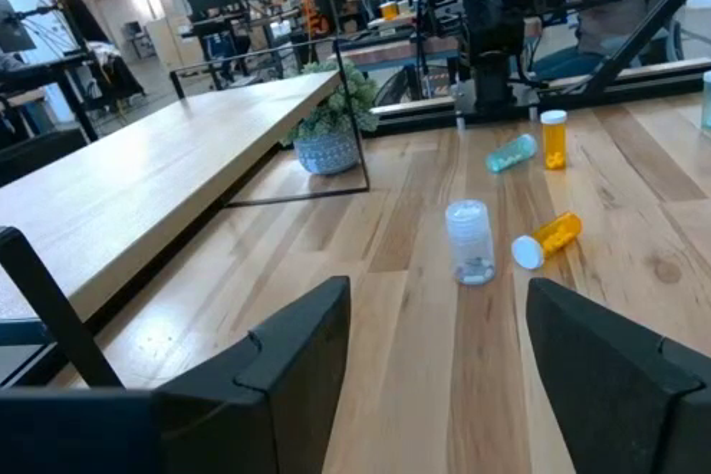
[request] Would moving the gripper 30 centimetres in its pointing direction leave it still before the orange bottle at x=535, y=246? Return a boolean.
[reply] false
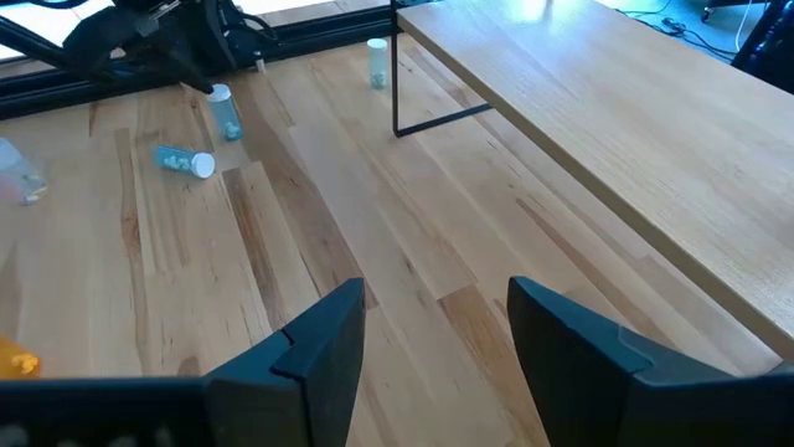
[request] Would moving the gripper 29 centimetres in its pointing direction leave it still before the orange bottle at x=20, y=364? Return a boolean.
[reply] false
